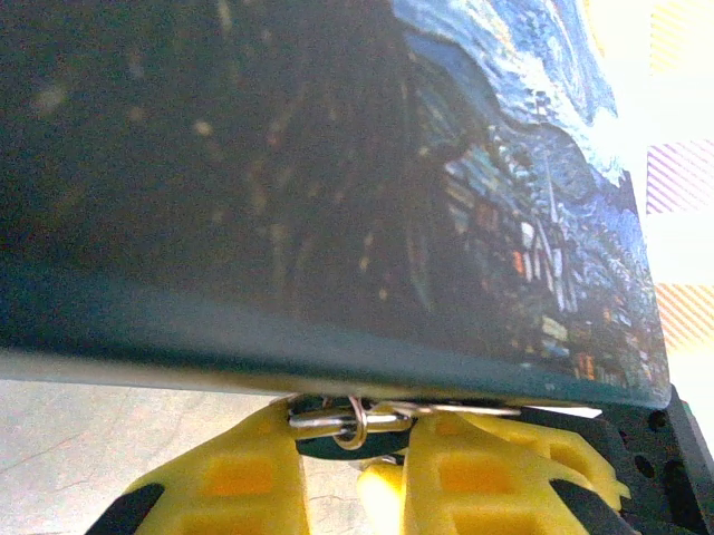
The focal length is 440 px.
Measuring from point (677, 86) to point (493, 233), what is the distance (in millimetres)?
644

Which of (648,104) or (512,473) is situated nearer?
(512,473)

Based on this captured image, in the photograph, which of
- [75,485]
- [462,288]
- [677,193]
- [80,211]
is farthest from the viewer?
[677,193]

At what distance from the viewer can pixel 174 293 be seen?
0.04 meters

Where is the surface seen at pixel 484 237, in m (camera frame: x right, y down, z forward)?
(0.020, -0.005, 0.066)

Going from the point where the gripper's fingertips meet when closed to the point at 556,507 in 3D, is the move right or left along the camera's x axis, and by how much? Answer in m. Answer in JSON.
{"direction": "right", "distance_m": 0.026}

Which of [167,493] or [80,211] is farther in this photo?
[167,493]

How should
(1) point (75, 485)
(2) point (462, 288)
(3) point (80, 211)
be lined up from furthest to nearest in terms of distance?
(1) point (75, 485) > (2) point (462, 288) > (3) point (80, 211)

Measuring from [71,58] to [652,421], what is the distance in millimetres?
164

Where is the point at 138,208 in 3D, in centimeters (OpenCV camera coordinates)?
(-1.7, -0.5, 3.6)

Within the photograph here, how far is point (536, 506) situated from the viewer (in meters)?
0.06

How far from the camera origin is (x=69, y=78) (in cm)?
3.4

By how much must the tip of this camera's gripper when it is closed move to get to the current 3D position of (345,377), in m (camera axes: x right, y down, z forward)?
(-0.001, -0.024, -0.046)

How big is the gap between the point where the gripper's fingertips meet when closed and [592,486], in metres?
0.07

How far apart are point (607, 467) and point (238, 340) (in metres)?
0.12

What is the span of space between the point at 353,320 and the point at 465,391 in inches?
0.91

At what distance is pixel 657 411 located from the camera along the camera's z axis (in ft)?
0.44

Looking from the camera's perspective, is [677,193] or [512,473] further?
[677,193]

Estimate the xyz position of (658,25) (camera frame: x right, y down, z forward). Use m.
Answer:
(0.391, -0.310, 0.551)

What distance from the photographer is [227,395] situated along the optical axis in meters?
0.14

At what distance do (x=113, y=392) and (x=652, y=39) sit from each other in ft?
2.33

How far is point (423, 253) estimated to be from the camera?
5.6 centimetres

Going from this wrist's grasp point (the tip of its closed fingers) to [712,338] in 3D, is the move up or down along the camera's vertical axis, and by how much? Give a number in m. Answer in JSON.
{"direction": "down", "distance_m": 0.047}

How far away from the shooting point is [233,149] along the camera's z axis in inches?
1.64

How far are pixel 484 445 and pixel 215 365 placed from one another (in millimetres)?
53

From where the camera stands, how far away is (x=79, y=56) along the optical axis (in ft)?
0.11

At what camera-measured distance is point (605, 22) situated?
386 mm
